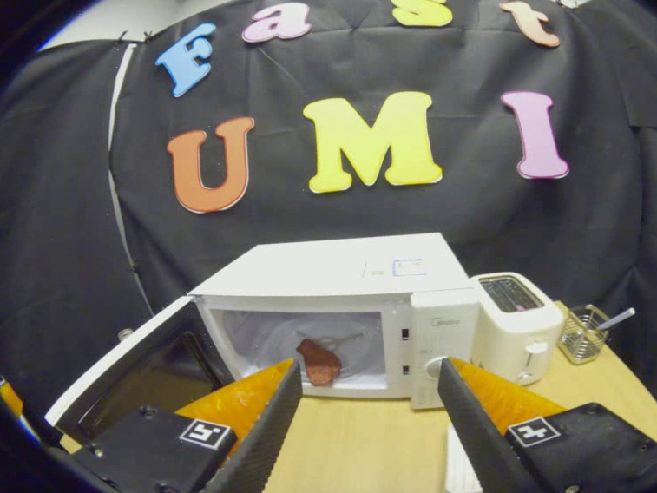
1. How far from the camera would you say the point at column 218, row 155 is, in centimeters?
Around 71.4 centimeters.
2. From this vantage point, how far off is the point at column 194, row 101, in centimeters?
The depth is 68.7 centimeters.
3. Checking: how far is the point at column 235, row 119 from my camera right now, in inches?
About 26.7 inches from the camera.
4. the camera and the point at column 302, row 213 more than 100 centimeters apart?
Nope
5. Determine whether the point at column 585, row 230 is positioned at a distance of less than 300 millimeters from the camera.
Nope
